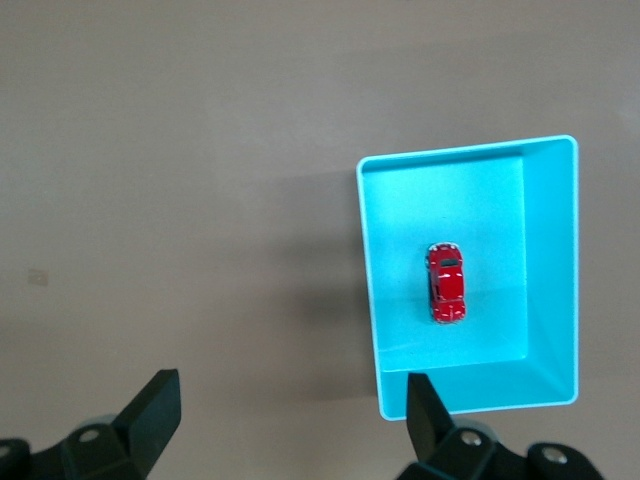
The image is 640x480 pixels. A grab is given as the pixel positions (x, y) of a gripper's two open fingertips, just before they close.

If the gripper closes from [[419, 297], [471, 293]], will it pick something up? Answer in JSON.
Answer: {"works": true}

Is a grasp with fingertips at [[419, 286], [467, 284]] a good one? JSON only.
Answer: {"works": true}

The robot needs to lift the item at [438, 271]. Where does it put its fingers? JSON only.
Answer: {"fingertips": [[419, 283], [467, 284]]}

